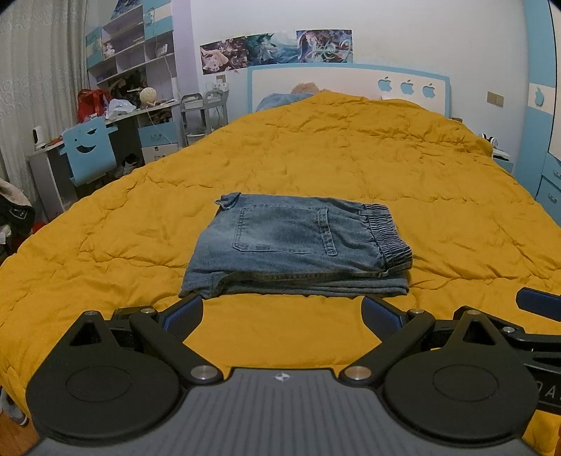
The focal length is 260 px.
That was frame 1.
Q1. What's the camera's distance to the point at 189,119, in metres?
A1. 1.76

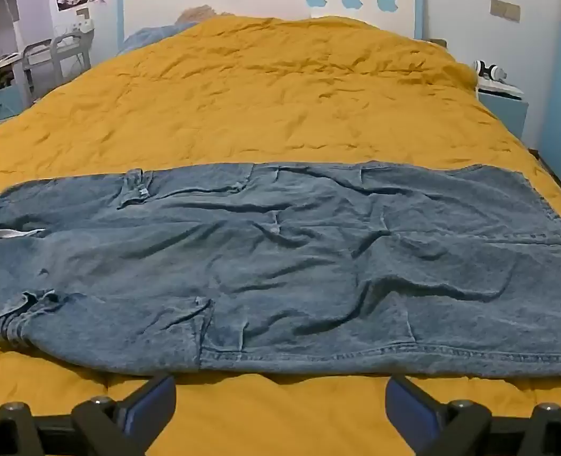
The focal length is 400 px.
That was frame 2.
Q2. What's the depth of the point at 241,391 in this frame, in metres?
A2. 0.29

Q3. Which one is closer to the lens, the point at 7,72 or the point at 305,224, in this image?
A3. point at 305,224

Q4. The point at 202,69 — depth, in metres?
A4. 1.31

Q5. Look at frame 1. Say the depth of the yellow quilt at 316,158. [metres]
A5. 0.93

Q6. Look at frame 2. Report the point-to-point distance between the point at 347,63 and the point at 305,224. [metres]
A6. 0.99

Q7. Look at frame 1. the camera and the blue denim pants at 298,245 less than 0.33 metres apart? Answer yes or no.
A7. No.

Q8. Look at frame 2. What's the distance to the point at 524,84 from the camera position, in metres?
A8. 1.79

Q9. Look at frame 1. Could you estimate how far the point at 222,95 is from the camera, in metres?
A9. 1.88

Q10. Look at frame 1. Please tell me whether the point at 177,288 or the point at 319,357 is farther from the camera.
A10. point at 177,288

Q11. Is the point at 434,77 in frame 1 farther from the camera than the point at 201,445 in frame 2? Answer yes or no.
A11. Yes.

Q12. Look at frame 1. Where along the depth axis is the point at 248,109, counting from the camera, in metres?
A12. 1.97

